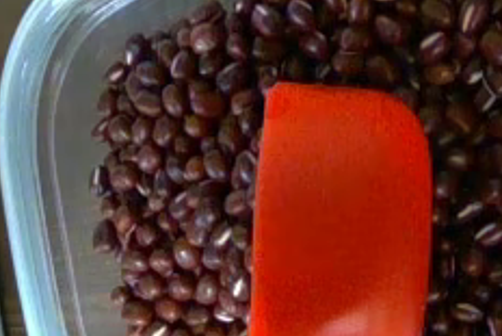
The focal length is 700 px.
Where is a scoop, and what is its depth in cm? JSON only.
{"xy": [342, 176], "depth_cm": 10.9}
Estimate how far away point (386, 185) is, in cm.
11.1
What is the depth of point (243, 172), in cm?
15.1
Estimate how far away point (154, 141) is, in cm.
16.6
